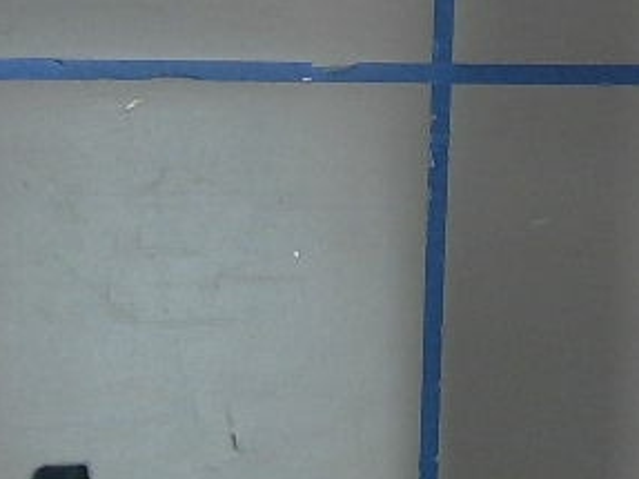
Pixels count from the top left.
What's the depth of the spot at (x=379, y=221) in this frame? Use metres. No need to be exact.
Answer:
I'd say 0.52 metres.
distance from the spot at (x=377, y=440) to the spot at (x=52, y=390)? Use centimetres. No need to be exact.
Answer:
About 17 centimetres apart.
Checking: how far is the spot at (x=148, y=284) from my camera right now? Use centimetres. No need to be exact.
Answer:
About 54 centimetres from the camera.
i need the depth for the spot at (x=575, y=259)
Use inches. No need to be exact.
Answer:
Around 21 inches.
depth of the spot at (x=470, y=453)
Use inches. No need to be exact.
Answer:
Looks like 21 inches.
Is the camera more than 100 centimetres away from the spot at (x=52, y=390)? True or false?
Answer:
False.
